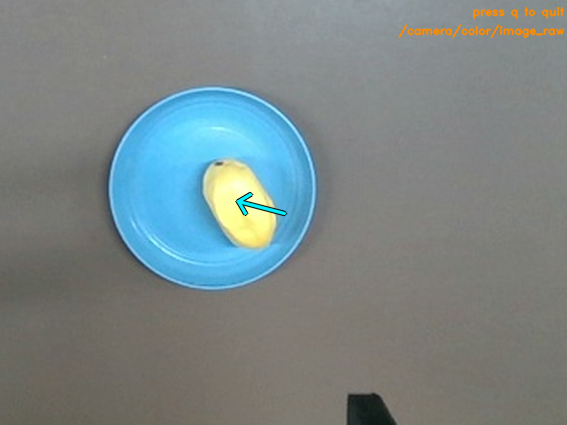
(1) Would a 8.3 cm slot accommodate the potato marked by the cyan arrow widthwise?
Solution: yes
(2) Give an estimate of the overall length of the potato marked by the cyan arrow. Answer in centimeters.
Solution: ~9.0 cm
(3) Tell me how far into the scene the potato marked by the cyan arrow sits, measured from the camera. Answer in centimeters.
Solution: ~59.1 cm
